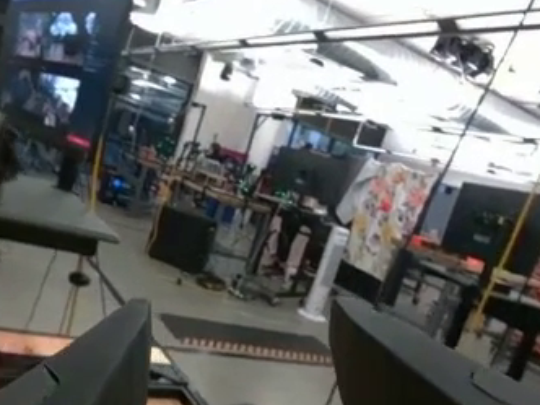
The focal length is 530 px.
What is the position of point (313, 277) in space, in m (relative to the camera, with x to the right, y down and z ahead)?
(0.370, 0.683, 4.844)

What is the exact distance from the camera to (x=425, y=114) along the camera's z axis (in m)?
5.35

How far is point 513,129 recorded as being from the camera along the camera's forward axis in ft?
16.85

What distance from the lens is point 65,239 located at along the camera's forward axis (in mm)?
1102

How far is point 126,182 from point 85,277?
13.402ft

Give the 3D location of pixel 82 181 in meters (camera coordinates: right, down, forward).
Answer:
(-0.538, -0.061, 1.451)

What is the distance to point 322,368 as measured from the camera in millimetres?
3636

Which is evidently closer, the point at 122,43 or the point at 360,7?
the point at 122,43

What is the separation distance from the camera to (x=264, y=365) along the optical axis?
3.34 m

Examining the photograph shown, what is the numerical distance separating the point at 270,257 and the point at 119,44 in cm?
407.6

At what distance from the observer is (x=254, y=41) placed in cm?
505.9

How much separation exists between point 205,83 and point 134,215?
1.55 metres

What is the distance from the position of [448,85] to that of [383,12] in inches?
42.68

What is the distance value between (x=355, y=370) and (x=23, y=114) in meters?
1.32

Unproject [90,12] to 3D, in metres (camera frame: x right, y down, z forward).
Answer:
(-0.382, -0.403, 1.089)

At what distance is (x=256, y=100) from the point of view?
5432 mm

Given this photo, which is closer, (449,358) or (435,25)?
(449,358)

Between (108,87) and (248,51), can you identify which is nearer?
(108,87)

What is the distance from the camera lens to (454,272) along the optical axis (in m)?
2.99

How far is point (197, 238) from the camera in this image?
4793mm

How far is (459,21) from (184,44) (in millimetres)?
2890

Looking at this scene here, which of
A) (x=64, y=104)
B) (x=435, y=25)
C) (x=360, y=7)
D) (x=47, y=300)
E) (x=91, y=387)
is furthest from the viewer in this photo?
(x=360, y=7)

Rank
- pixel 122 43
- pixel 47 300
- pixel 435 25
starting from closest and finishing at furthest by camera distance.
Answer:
pixel 122 43
pixel 47 300
pixel 435 25
